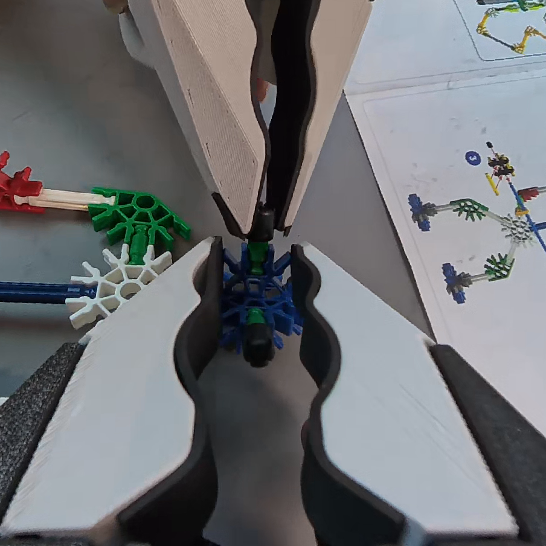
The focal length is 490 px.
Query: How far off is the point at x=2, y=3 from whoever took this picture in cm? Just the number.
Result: 20.0
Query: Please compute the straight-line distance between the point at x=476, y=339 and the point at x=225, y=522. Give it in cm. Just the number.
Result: 10.8
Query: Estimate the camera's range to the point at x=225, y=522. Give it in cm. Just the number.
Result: 14.3
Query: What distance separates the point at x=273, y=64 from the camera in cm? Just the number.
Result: 14.3
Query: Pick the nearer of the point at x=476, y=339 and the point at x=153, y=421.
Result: point at x=153, y=421
